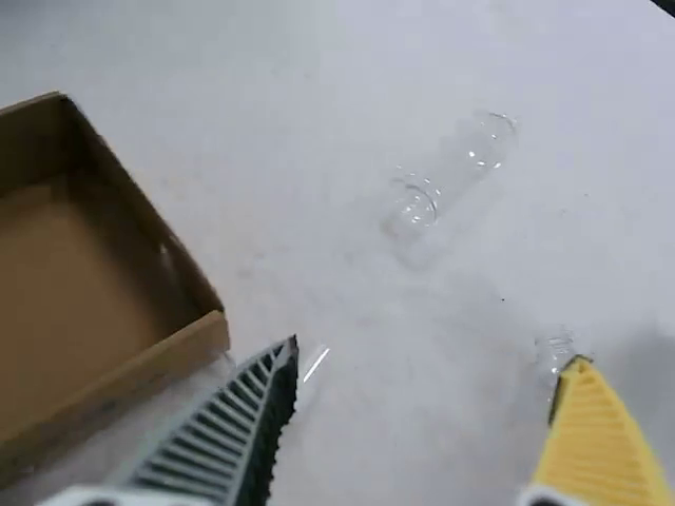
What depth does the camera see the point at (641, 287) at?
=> Somewhere near 30.5 centimeters.
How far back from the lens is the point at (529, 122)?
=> Approximately 36.9 centimeters.
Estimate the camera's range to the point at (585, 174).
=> Maybe 34.8 centimeters.
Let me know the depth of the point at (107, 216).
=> It's roughly 29.5 centimeters from the lens.
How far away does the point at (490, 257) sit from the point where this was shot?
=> Roughly 30.3 centimeters.
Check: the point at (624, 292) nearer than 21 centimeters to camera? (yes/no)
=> no
